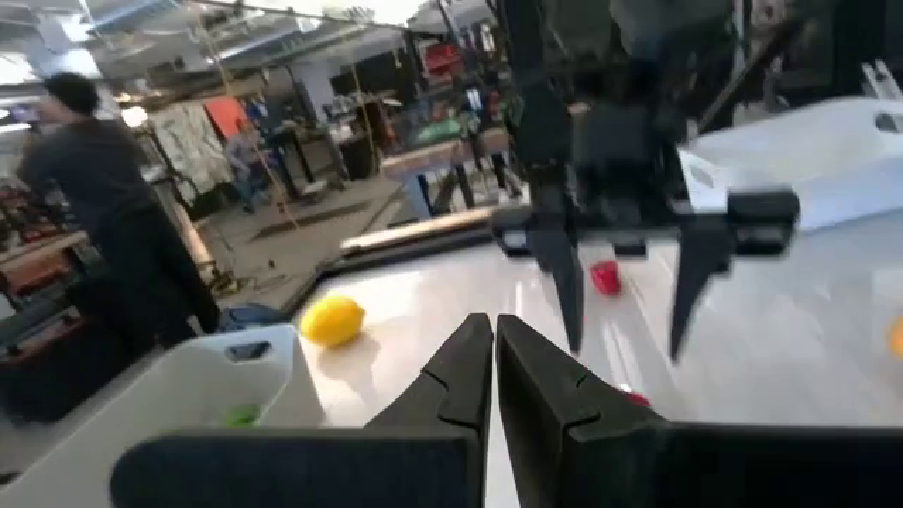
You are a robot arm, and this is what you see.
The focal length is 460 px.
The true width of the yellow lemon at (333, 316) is 2.4 inches.
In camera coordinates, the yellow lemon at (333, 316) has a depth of 19.4 inches.
